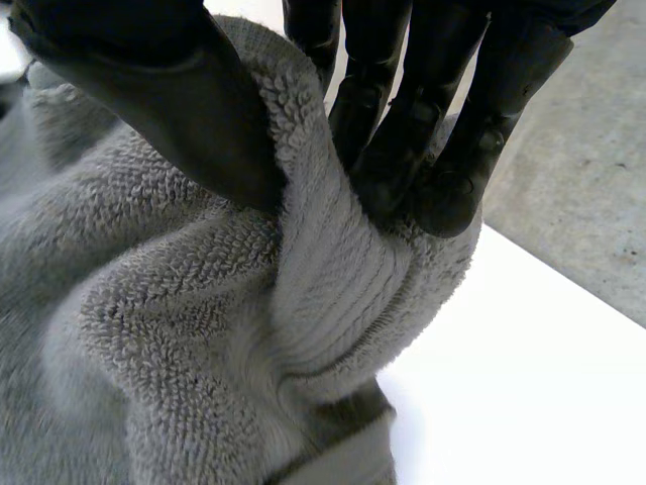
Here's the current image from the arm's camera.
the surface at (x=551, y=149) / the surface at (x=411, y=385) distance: 41.6cm
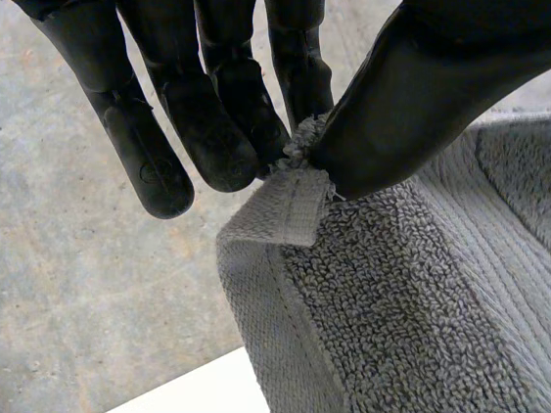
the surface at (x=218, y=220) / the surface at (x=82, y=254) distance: 16.3cm
